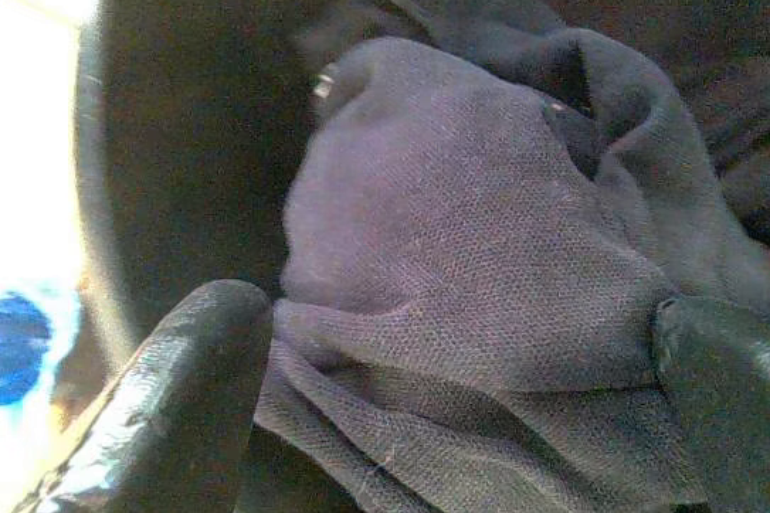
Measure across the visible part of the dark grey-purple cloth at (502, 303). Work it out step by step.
True span ≈ 12.0 cm
Edge pixels: (363, 508), (660, 72)
Apparent span = sqrt((660 - 363)^2 + (508 - 72)^2) = 528 px
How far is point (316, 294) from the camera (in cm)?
12.9
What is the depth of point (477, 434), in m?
0.106
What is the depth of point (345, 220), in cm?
13.2
